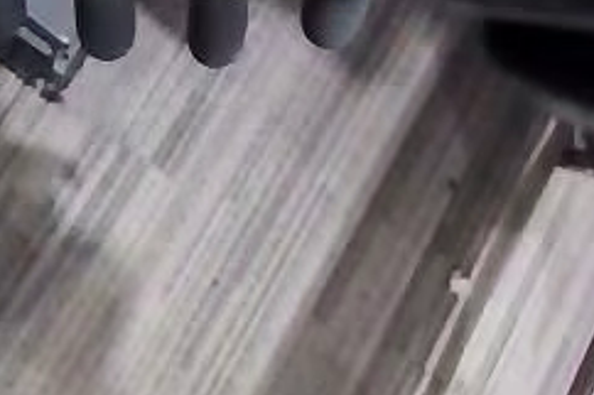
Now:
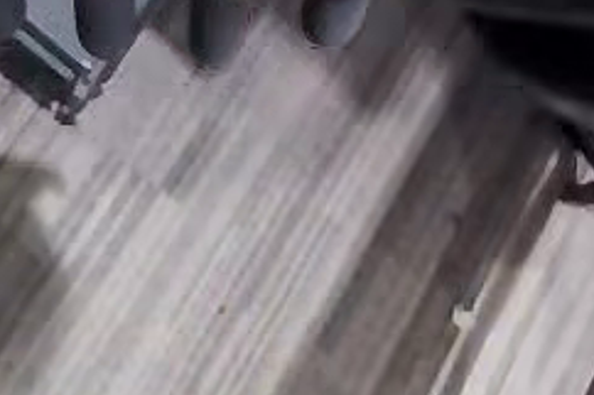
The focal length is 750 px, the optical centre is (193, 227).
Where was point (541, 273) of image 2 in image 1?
[540, 238]
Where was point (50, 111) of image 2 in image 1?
[35, 88]
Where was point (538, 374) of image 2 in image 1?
[538, 337]
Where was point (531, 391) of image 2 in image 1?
[531, 355]
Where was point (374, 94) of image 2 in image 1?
[365, 64]
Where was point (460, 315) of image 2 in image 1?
[457, 282]
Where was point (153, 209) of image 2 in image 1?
[143, 184]
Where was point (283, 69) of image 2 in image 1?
[272, 42]
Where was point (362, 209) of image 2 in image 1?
[355, 177]
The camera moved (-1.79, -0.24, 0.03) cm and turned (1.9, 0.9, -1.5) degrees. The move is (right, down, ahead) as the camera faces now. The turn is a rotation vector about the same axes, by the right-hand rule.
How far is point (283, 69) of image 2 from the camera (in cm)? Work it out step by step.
Same point in image 1: (272, 42)
Lens distortion: small
Corrected for the turn = (272, 42) rotated by (-1.9, -0.9, 1.5) degrees = (264, 70)
Parallax in x = 264 - 283 = -19 px
Pixels from centre = 264 - 193 = 71 px
Depth = (focal length · move right - pixels from centre · move ahead) / parallax = (750 · (-1.79) - 71 · 0.03) / (-19) = (-1342.5 - 2.13) / (-19) = -1344.63 / (-19) = 70.8 cm
